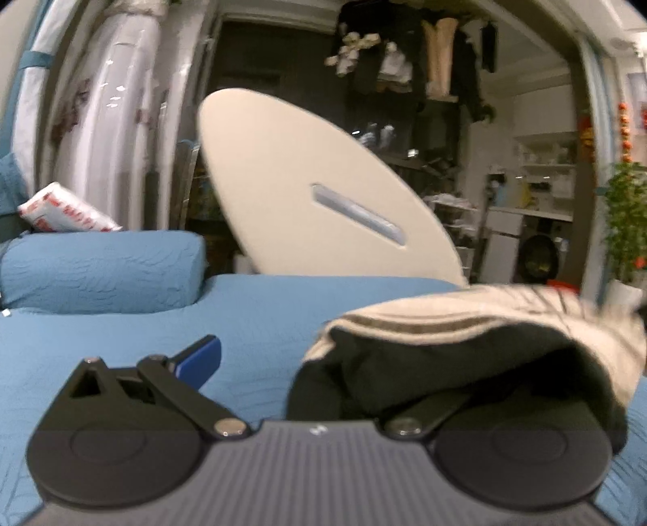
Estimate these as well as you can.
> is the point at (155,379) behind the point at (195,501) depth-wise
yes
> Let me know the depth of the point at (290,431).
2.5 inches
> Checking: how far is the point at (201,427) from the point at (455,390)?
2.7 inches
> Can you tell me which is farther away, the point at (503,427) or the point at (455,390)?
the point at (455,390)
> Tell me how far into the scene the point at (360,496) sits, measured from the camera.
1.7 inches
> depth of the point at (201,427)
2.4 inches
